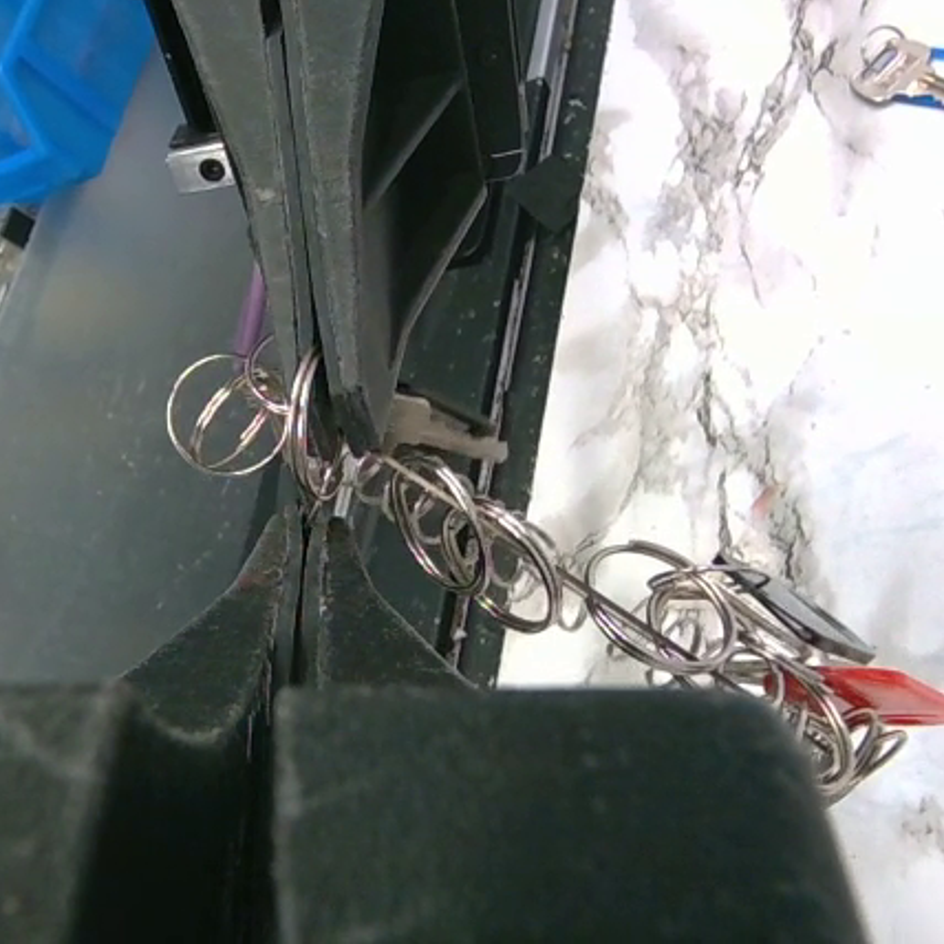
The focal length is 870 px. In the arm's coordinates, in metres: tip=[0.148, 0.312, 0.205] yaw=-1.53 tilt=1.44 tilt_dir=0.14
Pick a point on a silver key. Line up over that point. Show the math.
Silver key: pixel (900, 67)
Spot straight below the gripper: (679, 719)
Offset right in the image ≈ 0.133 m
Offset up in the image ≈ 0.219 m
Image right, in the arm's axes = (cos(yaw), sin(yaw)) = (cos(-1.53), sin(-1.53)) = (0.041, -0.999)
Image up, in the arm's axes = (-sin(yaw), cos(yaw)) = (0.999, 0.041)
Move = offset right * image right + offset up * image up = 0.133 * (0.041, -0.999) + 0.219 * (0.999, 0.041) = (0.224, -0.124) m
New position = tip + move = (0.148, 0.312) + (0.224, -0.124) = (0.372, 0.188) m
Distance to move = sqrt(0.224^2 + (-0.124)^2) = 0.256 m
Lined up already (within 0.02 m)? 0.256 >= 0.02, so no
